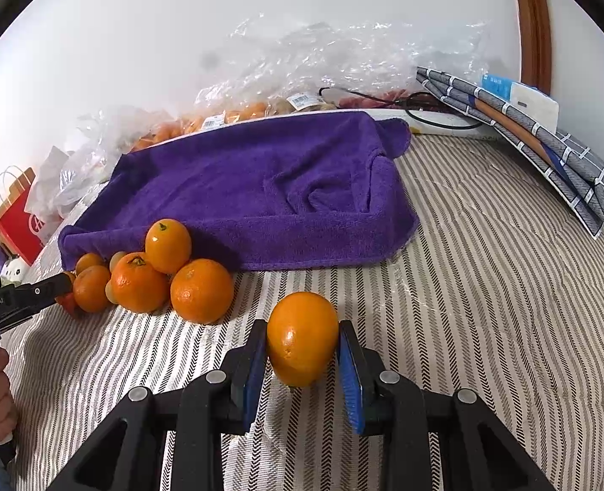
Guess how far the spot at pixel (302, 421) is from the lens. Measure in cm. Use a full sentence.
The spot at pixel (302, 421) sits 10.0 centimeters from the camera.
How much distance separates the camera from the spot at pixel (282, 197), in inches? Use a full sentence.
The range from the camera to the spot at pixel (282, 197) is 8.4 inches.
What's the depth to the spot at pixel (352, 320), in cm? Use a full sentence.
The range from the camera to the spot at pixel (352, 320) is 13.6 centimeters.
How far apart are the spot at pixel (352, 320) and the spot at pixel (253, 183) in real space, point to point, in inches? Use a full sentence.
Between the spot at pixel (352, 320) and the spot at pixel (253, 183), the distance is 6.8 inches.
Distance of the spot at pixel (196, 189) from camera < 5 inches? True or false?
false
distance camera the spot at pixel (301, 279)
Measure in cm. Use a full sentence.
The range from the camera to the spot at pixel (301, 279) is 16.3 centimeters.
